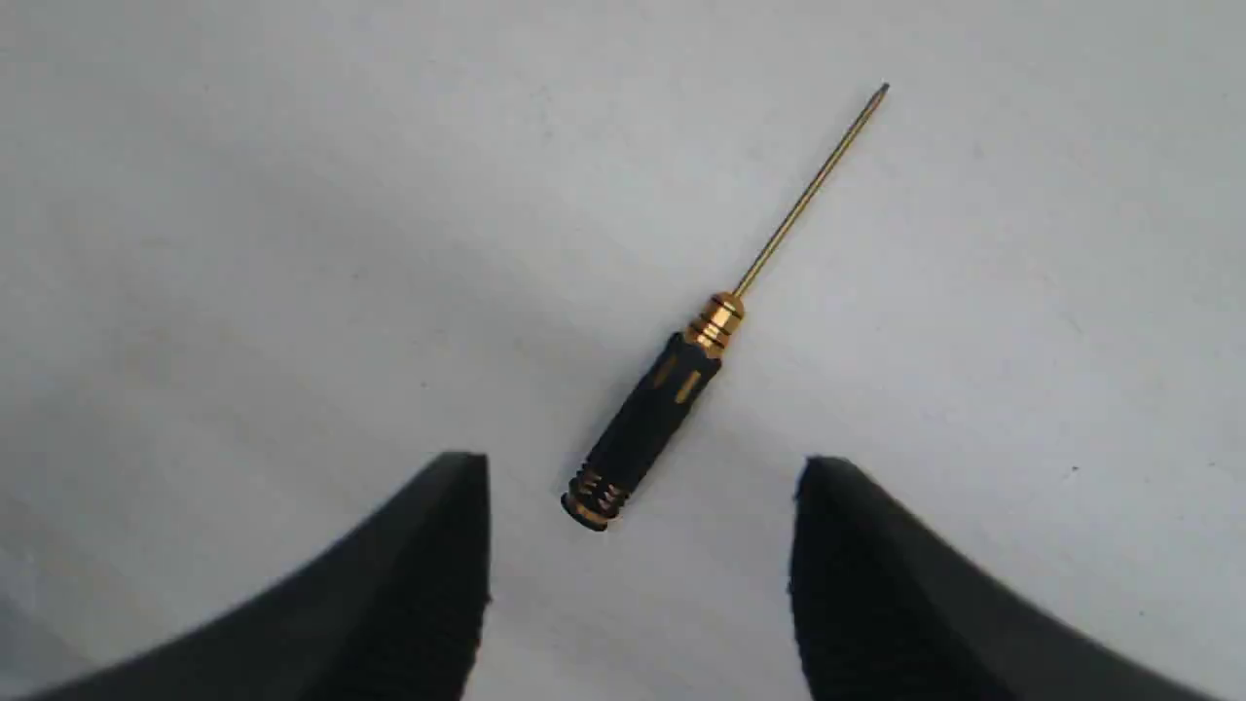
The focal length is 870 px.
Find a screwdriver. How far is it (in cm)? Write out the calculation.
Position in the image: (652, 419)
Opposite edges: (578, 521), (879, 87)
Apparent span = √((879 − 578)² + (521 − 87)²) = 528 px
Actual span ≈ 16.8 cm
Depth = focal length × actual span ÷ apparent span = 870 × 16.8 ÷ 528 = 27.7 cm
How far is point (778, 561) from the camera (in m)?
0.282
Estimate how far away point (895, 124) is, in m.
0.277
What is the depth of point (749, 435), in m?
0.283
